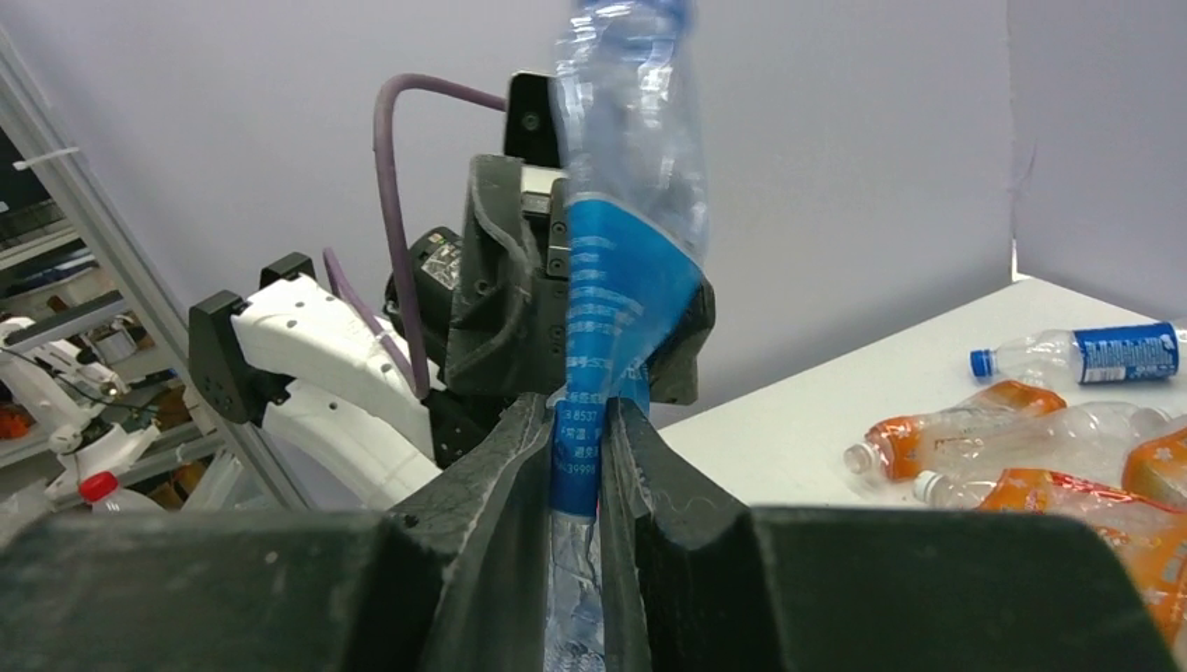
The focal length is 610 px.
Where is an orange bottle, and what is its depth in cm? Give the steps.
Position in the image: (896, 448)
Endpoints: (851, 471), (1032, 386)
Size in the image = √((1032 - 851)² + (471 - 386)²) = 200 px
Real size ≈ 20.2 cm
Distance from the camera = focal length · real size / size in the image = 610 · 20.2 / 200 = 61.6 cm
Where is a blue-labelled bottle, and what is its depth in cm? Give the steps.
Position in the image: (1057, 357)
Endpoints: (1077, 331), (1081, 383)
Size in the image = √((1081 - 1077)² + (383 - 331)²) = 52 px
Real size ≈ 5.4 cm
Distance from the camera = focal length · real size / size in the image = 610 · 5.4 / 52 = 63.3 cm
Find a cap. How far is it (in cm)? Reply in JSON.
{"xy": [97, 489], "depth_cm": 62.4}
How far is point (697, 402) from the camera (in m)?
0.85
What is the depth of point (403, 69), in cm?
61.8
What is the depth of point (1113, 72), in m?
0.64
